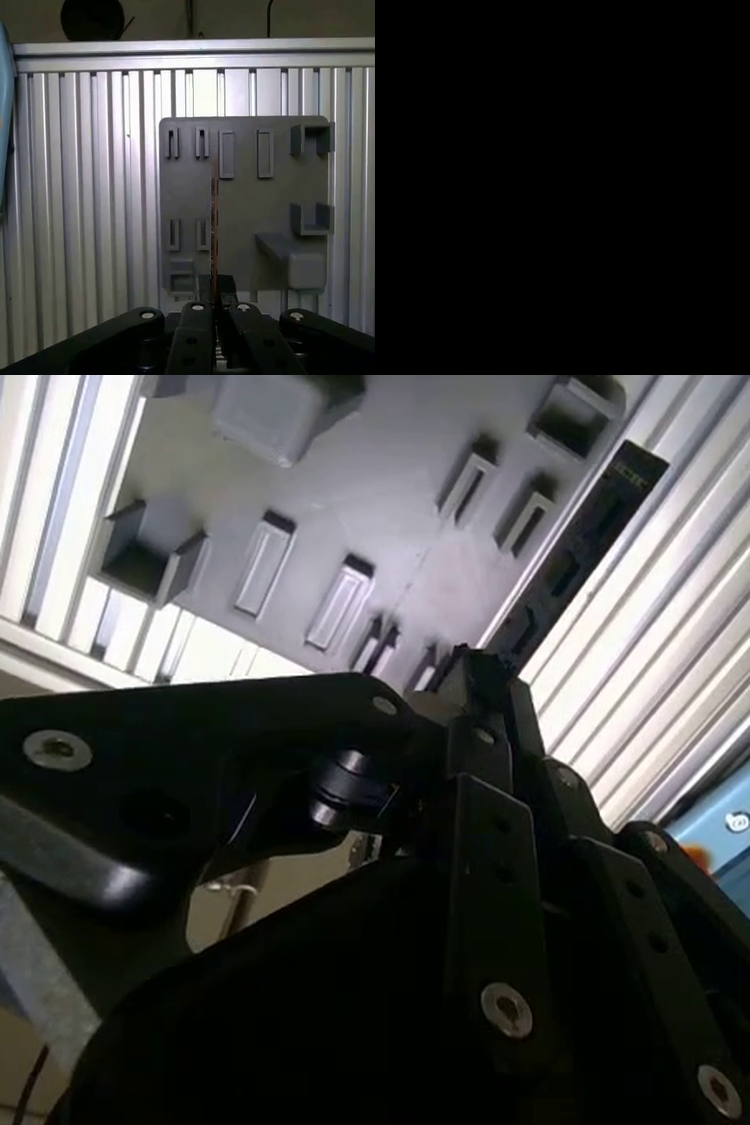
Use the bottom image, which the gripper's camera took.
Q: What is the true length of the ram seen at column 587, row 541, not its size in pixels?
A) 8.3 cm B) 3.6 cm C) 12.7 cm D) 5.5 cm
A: D)
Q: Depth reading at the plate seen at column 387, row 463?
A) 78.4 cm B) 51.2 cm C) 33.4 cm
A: C)
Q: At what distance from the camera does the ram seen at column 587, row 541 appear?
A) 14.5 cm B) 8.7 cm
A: A)
